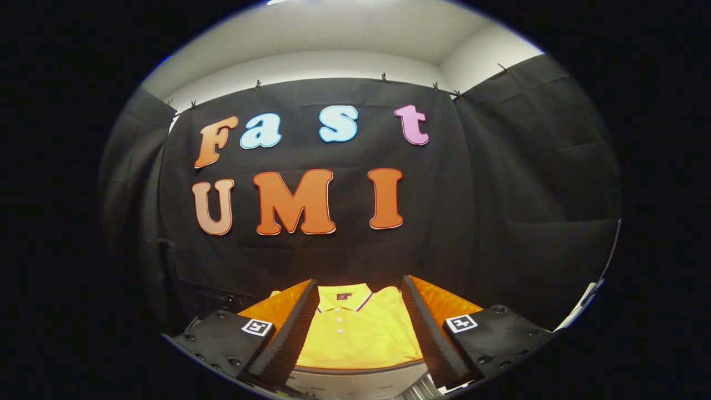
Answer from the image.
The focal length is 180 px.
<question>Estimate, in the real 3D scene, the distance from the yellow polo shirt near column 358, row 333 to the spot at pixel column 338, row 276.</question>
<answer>approx 0.531 m</answer>
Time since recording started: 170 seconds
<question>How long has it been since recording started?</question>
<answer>170 seconds</answer>
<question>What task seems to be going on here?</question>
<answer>Probably handling or folding a shirt</answer>
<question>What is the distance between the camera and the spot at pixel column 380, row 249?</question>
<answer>About 0.856 m from the camera.</answer>
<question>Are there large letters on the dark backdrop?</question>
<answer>Yes, there are.</answer>
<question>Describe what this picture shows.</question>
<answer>A fisheye view shows a yellow collared shirt lying between two gripper fingers, with colourful letters spelling "Fast UMI" on a black cloth backdrop behind it.</answer>
